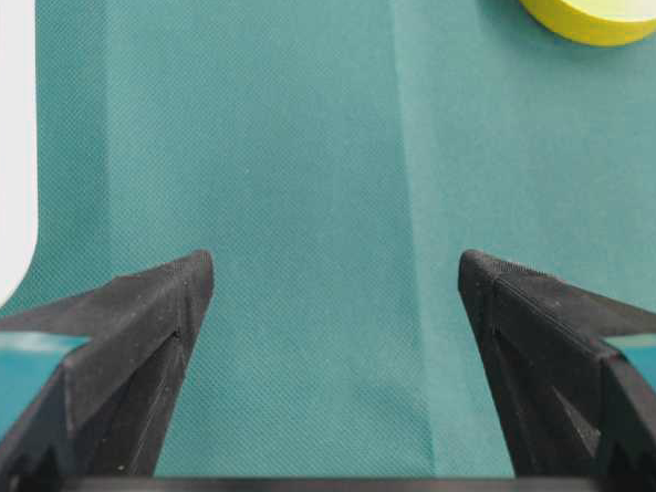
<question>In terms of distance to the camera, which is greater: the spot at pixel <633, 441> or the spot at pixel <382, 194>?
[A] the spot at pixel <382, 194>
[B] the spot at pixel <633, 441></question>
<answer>[A] the spot at pixel <382, 194></answer>
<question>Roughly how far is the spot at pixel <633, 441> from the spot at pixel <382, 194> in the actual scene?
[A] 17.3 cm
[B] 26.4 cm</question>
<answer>[A] 17.3 cm</answer>
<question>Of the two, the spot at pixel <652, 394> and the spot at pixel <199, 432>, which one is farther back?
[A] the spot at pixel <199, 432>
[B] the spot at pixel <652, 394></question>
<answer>[A] the spot at pixel <199, 432></answer>
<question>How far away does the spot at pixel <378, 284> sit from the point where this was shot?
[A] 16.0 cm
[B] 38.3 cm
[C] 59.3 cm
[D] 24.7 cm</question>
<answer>[D] 24.7 cm</answer>
